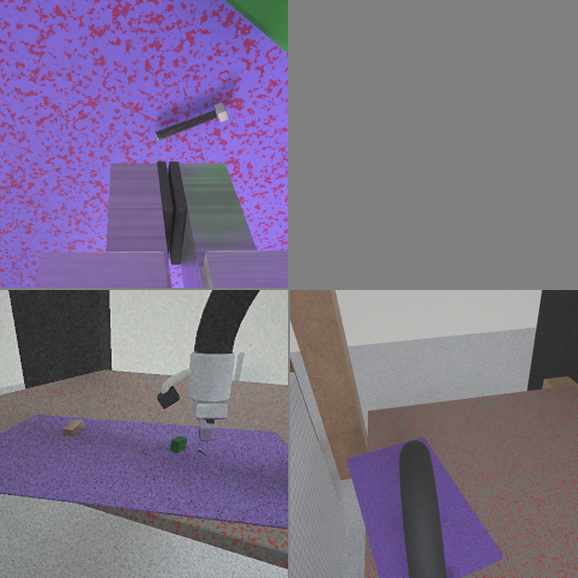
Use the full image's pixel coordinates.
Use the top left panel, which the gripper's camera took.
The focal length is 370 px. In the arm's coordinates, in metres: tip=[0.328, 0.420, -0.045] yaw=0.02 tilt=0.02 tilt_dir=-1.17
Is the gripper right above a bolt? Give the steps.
Bolt: at (194, 122)
Going straight down, the gripper lands at: (153, 108)
Offset right in the picture ~ 0.014 m
Offset up in the picture ~ -0.003 m
Picture right, in the arm's axes = (cos(yaw), sin(yaw)) = (cos(0.02), sin(0.02)) = (1.000, 0.020)
Picture up, in the arm's axes = (-sin(yaw), cos(yaw)) = (-0.020, 1.000)
Move = offset right * picture right + offset up * picture up = 0.014 * (1.000, 0.020) + (-0.003) * (-0.020, 1.000) = (0.014, -0.003) m
Goal = tip + move = (0.328, 0.420) + (0.014, -0.003) = (0.342, 0.417) m
Distance to move = sqrt(0.014**2 + (-0.003)**2) = 0.014 m
Lined up (within 0.02 m)? 0.014 < 0.02, so yes
